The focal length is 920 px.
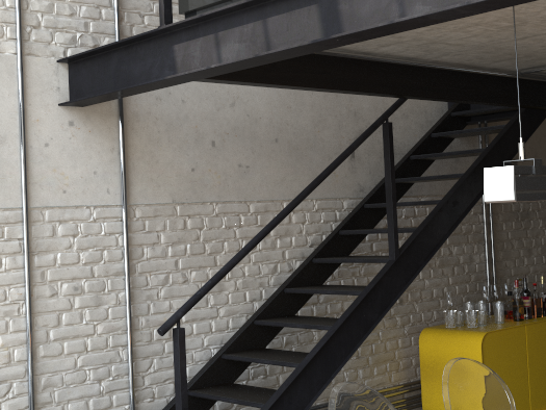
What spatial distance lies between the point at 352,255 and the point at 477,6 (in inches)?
140

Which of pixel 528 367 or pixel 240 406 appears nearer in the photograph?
pixel 240 406

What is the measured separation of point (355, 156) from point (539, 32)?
6.72ft

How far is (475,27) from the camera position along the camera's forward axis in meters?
4.34

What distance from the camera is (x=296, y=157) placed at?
6.00m

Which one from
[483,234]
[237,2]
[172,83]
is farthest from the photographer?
[483,234]

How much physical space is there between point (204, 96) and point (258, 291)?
125 centimetres

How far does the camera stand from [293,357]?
4.99 m

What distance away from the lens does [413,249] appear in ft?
17.5

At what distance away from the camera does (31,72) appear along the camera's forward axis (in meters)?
4.83

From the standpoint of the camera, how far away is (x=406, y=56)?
5.09 meters

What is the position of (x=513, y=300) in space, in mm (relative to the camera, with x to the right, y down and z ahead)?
(1758, 697, 6659)

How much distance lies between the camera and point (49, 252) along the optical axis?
4.86 m

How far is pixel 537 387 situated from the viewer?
6546 mm

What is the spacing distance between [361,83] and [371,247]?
179 cm

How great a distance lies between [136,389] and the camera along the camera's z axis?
16.9ft

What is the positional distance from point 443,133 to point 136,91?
2.73 m

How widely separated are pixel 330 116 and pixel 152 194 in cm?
152

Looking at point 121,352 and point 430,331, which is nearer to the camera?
point 121,352

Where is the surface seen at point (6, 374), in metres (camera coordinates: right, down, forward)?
(-1.31, 0.83, 4.69)

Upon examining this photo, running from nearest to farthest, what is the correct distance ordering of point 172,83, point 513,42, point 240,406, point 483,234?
point 172,83 → point 513,42 → point 240,406 → point 483,234

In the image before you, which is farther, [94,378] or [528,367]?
[528,367]

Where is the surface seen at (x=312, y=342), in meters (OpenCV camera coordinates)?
(0.26, 0.90, 6.03)
